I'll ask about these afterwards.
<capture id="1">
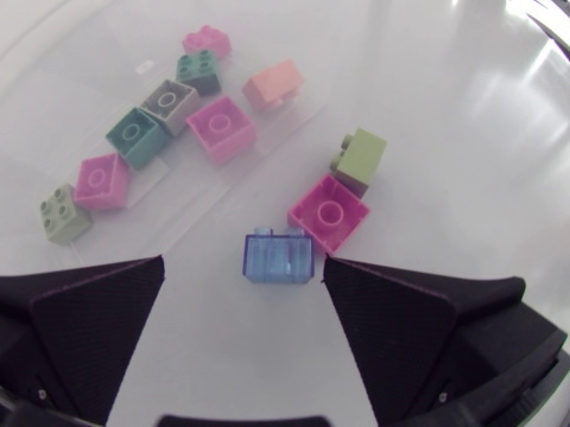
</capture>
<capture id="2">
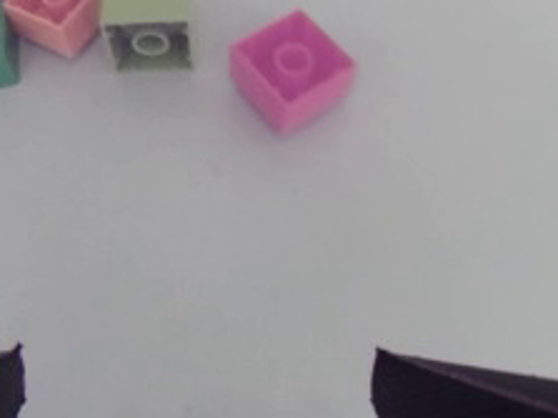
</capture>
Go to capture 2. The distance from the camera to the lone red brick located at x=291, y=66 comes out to 20 cm.
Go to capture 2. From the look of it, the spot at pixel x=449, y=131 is 21 cm from the camera.
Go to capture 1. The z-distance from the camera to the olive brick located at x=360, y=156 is 14 cm.
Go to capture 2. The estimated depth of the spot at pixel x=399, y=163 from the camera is 20 cm.
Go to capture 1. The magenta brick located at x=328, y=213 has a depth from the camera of 14 cm.
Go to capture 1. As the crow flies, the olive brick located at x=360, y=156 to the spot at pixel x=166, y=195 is 12 cm.
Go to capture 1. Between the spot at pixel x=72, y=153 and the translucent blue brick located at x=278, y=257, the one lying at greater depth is the spot at pixel x=72, y=153.
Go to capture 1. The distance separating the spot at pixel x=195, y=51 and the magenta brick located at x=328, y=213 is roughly 17 cm.
